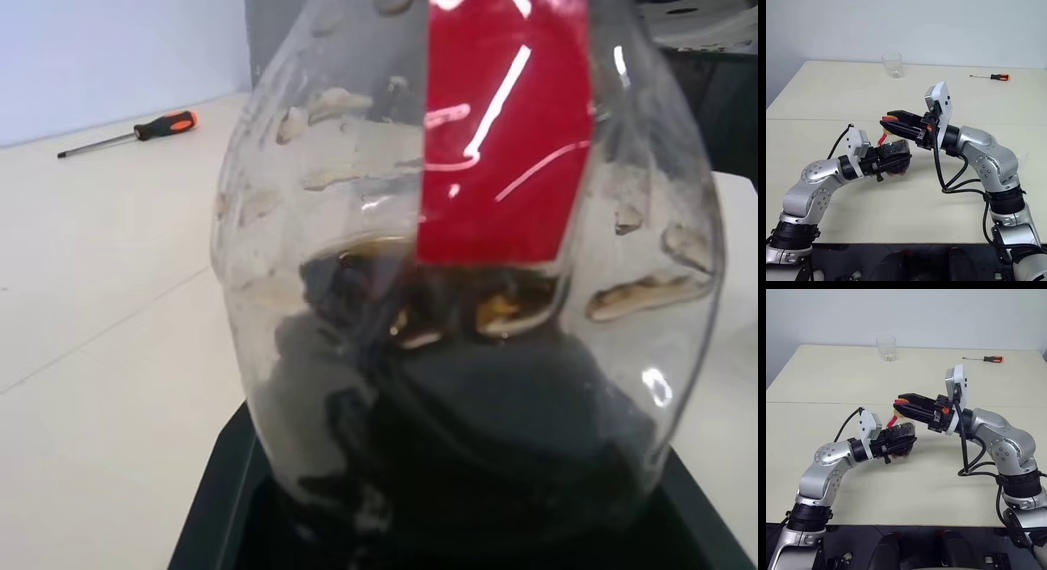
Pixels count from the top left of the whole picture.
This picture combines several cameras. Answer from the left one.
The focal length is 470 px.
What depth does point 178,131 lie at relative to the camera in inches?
23.42

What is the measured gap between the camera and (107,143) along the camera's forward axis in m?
0.556

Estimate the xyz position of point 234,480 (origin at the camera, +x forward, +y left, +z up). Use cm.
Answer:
(6.3, 2.0, -2.6)

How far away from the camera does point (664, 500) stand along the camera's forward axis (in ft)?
0.205

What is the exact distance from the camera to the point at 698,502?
0.064m

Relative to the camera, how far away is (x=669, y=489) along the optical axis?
6.3cm

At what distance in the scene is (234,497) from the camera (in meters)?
0.061

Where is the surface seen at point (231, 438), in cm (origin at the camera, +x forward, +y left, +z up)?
(6.9, 2.2, -2.2)

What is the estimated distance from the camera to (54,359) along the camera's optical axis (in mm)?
230

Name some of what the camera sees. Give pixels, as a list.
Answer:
- drink (475, 414)

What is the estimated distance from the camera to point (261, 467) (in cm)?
6.2
